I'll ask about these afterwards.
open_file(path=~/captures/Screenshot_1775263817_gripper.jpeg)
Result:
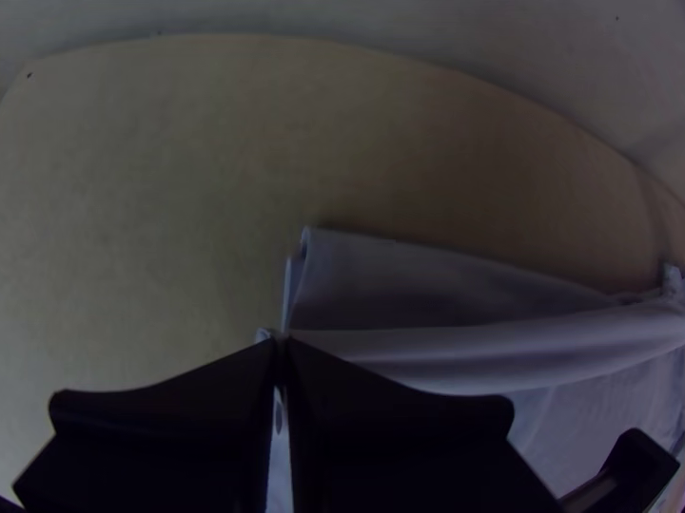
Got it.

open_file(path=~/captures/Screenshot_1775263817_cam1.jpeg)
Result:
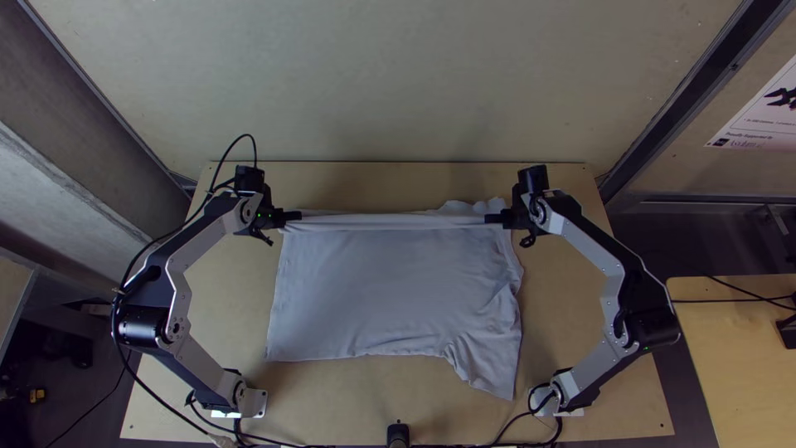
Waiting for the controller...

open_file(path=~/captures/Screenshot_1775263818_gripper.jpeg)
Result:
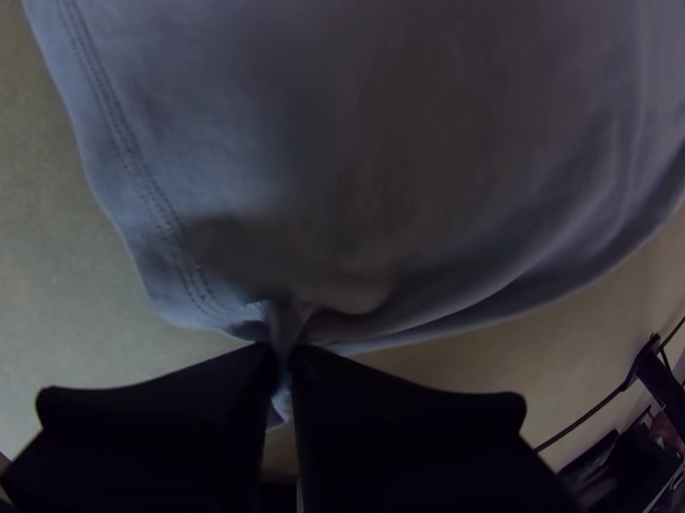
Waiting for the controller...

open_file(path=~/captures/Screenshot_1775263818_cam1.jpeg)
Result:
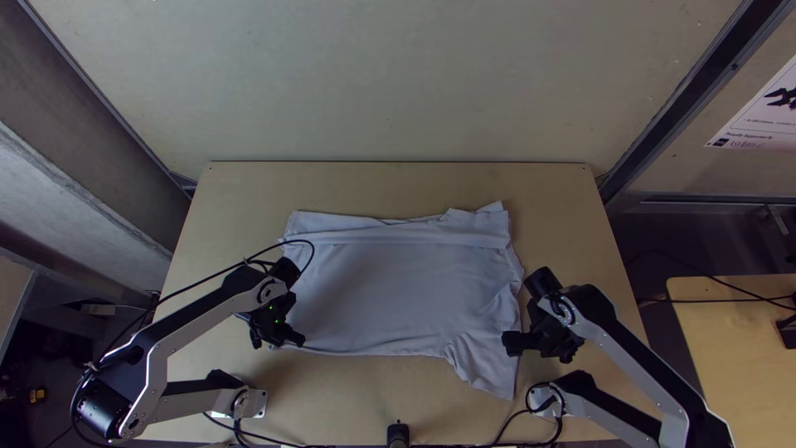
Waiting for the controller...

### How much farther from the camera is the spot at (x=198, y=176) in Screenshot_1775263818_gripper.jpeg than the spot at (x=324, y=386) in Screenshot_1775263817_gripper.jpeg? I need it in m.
0.02 m

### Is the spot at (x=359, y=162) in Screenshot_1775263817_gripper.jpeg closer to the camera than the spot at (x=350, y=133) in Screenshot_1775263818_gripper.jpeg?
no

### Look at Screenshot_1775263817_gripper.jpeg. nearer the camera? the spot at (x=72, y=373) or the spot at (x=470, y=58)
the spot at (x=72, y=373)

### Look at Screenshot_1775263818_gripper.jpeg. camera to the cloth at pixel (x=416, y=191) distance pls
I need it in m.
0.10 m

